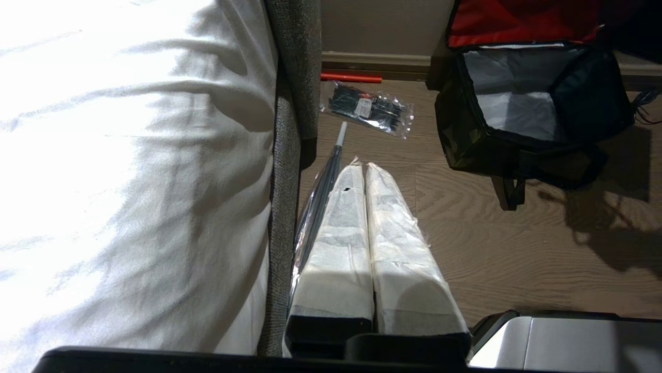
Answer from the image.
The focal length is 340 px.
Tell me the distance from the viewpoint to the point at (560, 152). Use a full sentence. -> The z-distance from the camera to the point at (560, 152) is 25.2 in.
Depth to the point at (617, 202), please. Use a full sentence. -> The picture puts the point at (617, 202) at a depth of 29.4 in.
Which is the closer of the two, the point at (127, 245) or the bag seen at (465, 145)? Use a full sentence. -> The point at (127, 245) and the bag seen at (465, 145) differ in depth, and the closer of them is the point at (127, 245).
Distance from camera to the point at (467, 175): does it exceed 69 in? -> no
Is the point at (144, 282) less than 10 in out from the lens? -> yes
